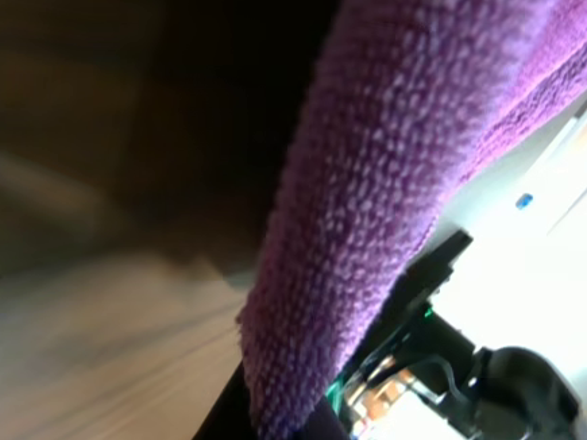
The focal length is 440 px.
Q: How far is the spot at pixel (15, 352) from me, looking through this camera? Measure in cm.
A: about 7.6 centimeters
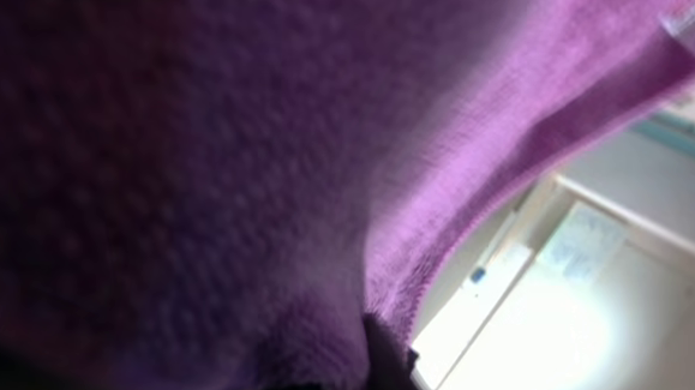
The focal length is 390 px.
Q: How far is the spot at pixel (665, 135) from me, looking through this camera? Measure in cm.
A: about 274.5 centimeters
